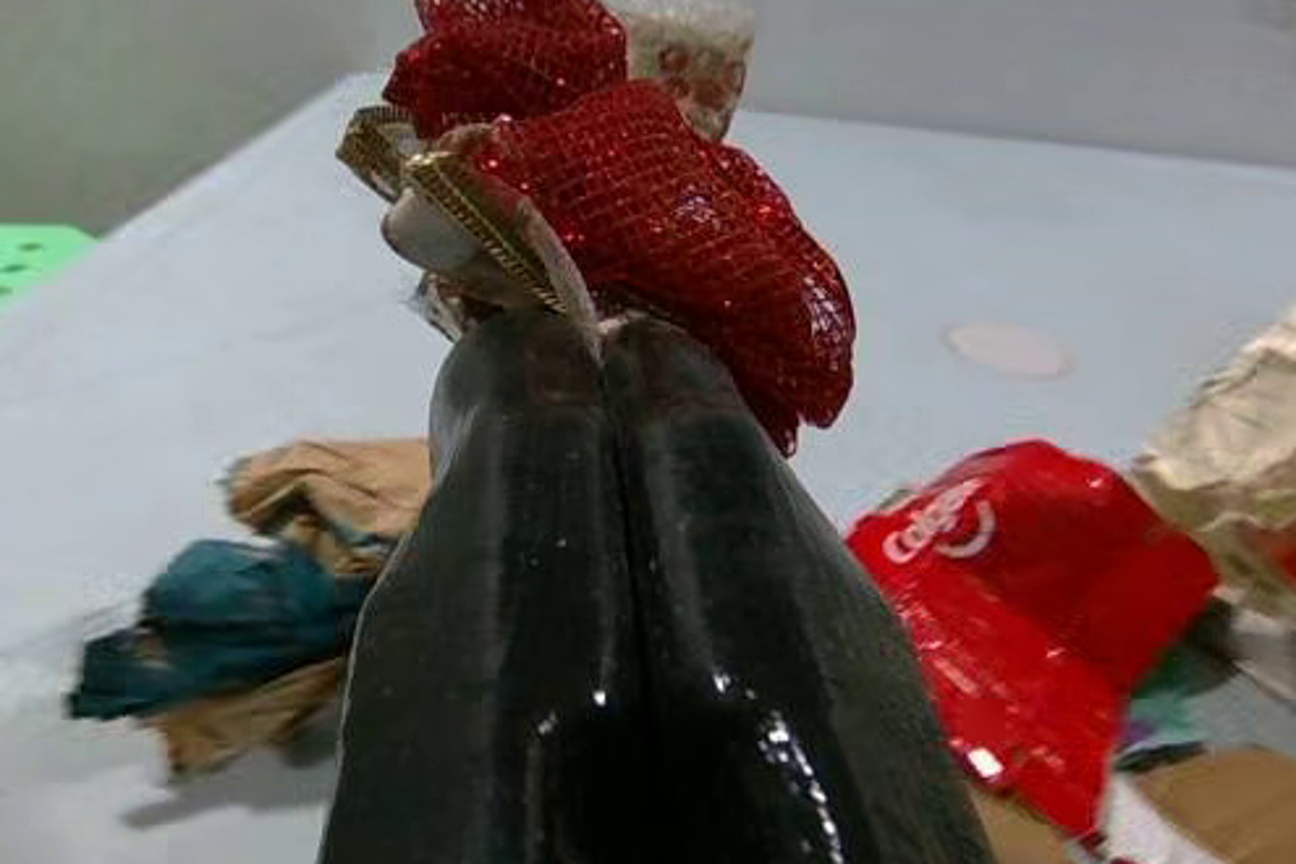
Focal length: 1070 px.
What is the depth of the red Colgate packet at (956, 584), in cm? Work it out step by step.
Actual span ≈ 7.2 cm
Endpoints: (852, 532), (1142, 677)
Span in the image = √((1142 − 852)² + (677 − 532)²) = 324 px
Distance = focal length × actual span ÷ span in the image = 1070 × 7.2 ÷ 324 = 23.8 cm
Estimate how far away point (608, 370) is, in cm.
9.4
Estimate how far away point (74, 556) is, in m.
0.26
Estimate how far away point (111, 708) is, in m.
0.19
